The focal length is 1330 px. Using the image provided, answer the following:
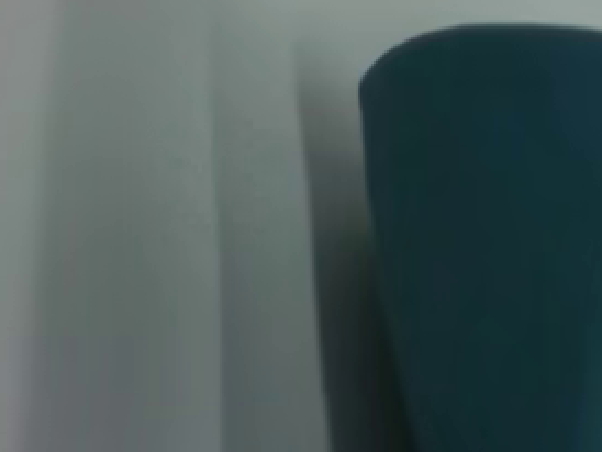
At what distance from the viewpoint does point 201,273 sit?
228 millimetres

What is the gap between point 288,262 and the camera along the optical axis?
249 mm

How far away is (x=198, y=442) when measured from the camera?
0.214 m

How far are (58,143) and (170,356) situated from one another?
0.127ft

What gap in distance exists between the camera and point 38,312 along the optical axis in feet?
0.641

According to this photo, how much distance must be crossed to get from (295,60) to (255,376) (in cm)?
7.4

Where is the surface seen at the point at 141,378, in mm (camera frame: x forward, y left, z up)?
(208, 25, -24)

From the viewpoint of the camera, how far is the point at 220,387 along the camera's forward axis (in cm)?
22.2

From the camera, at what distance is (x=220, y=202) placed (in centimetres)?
23.9

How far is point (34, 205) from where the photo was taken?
20.2 centimetres

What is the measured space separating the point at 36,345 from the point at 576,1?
267 mm

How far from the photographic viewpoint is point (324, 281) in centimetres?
25.6

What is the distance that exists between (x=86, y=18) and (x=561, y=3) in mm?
214

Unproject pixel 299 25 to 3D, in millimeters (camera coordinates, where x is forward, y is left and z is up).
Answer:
(280, 0, 42)

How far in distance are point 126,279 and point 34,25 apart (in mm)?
44

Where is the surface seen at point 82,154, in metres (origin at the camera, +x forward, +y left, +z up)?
(0.214, 0.035, 0.011)

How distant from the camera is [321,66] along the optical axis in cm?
28.2

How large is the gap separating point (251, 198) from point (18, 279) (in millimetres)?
63
